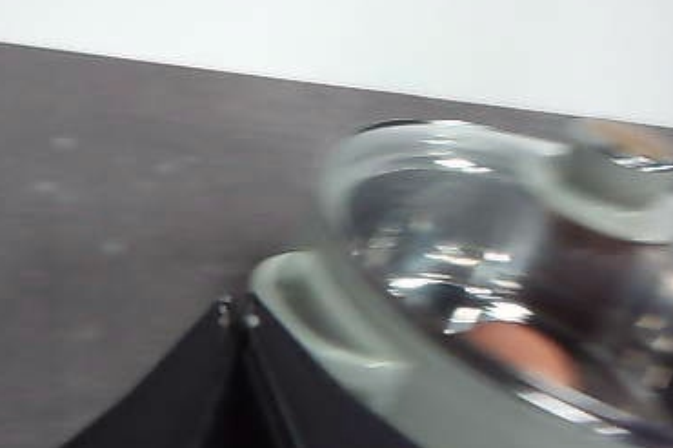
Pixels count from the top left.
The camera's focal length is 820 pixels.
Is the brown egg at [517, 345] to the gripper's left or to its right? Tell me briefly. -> With the gripper as reference, the brown egg at [517, 345] sits to the right.
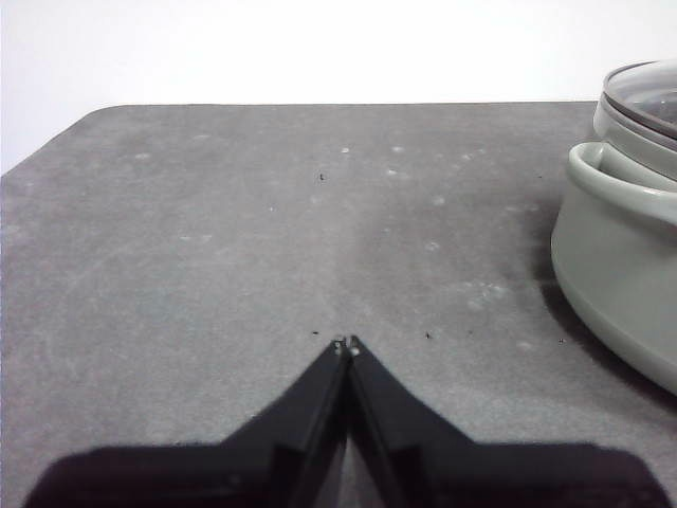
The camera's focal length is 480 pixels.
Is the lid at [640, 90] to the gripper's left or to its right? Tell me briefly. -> With the gripper as reference, the lid at [640, 90] sits to the right.
